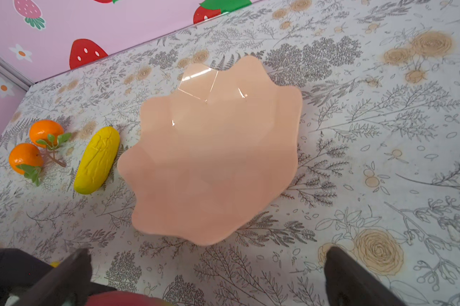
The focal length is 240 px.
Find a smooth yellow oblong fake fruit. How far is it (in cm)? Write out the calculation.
Pixel: (104, 144)
Opposite edges: (83, 155), (111, 166)
Apparent span = sqrt((111 - 83)**2 + (166 - 155)**2) = 30 px
Actual span ~ 4.9 cm
Distance from the camera = focal length * actual span / apparent span = 240 * 4.9 / 30 = 39.2 cm
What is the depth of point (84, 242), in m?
0.38
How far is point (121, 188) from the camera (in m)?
0.40
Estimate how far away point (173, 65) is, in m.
0.53
